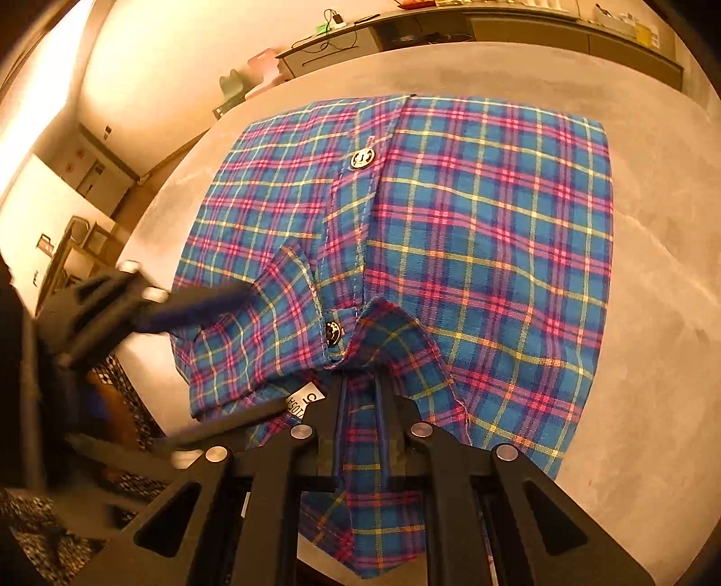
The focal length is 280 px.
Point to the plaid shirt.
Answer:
[473,235]

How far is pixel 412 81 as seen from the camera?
31.4 centimetres
